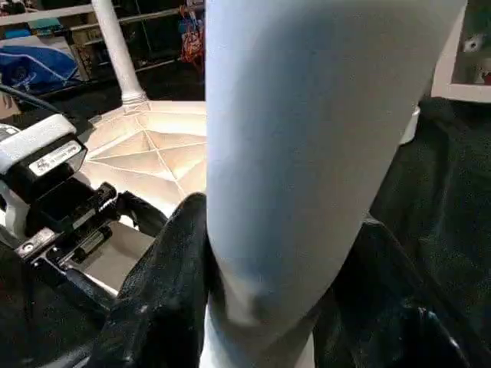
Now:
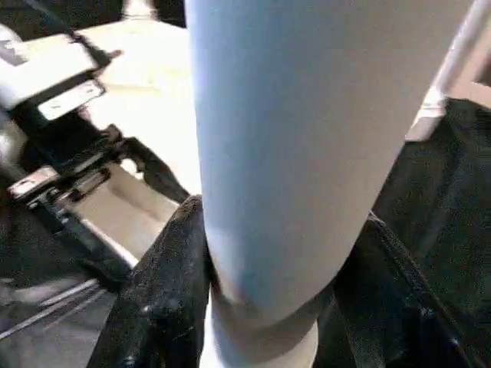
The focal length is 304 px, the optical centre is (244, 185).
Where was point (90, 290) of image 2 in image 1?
hidden
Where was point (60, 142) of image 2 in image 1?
[63, 211]
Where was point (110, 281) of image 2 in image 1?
hidden
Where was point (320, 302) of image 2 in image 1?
on the gripper
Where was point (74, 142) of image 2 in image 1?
[75, 209]
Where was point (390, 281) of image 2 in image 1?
on the gripper
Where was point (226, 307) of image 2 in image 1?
on the gripper
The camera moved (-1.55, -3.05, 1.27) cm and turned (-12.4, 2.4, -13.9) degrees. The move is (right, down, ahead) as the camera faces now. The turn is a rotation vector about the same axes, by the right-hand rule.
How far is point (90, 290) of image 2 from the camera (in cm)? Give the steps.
In image 1: hidden, so can't triangulate
Estimated depth ≈ 20.6 cm
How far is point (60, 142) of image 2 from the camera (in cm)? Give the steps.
In image 1: (63, 211)
Lens distortion: small
Corrected for the turn = (63, 211) rotated by (12.4, -2.4, 13.9) degrees = (48, 97)
Shift in y = 97 - 142 = -45 px
Pixels from centre = 97 - 185 = -88 px
Depth = (focal length · move down - pixels from centre · move ahead) / shift = (304 · (-3.05) - (-88) · 1.27) / (-45) = (-927.2 - (-111.76)) / (-45) = -815.44 / (-45) = 18.1 cm
